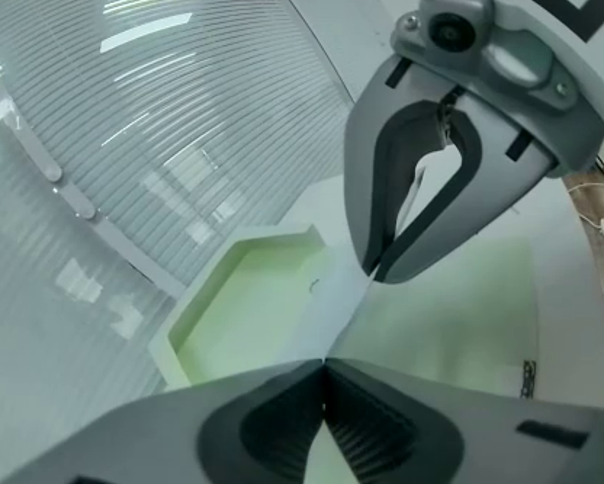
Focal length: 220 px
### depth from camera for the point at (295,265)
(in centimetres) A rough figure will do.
34 cm or so.

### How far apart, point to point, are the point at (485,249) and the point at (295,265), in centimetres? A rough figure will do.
It's about 27 cm.

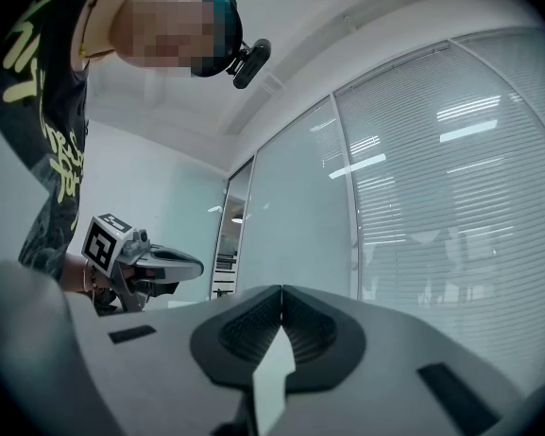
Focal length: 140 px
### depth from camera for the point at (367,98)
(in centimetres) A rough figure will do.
66 cm or so.

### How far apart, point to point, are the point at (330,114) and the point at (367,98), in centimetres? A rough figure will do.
It's about 30 cm.

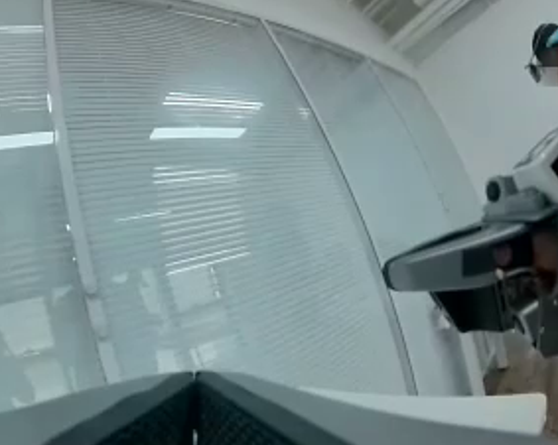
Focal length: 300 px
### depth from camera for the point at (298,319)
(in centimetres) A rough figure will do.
83 cm or so.

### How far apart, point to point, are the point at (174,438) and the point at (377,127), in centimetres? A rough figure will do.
It's about 168 cm.

